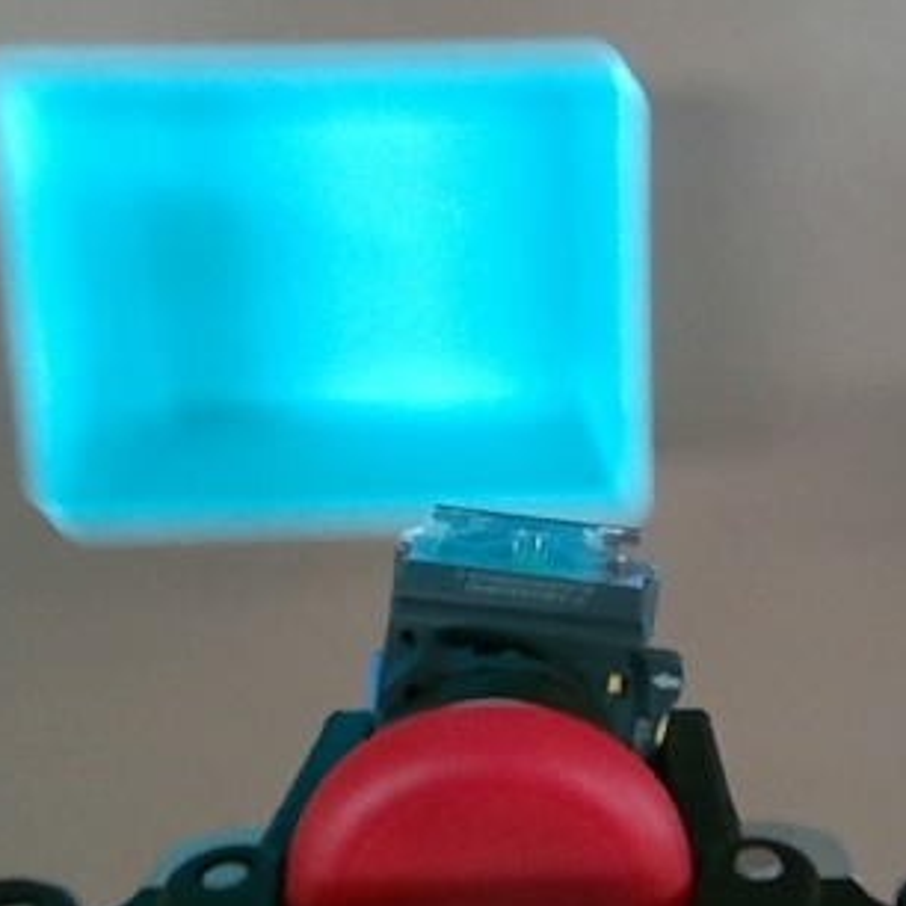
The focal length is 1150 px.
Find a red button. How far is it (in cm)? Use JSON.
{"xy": [490, 866], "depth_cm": 10.8}
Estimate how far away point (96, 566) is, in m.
0.346
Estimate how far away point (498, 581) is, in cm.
15.3
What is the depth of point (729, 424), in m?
0.346
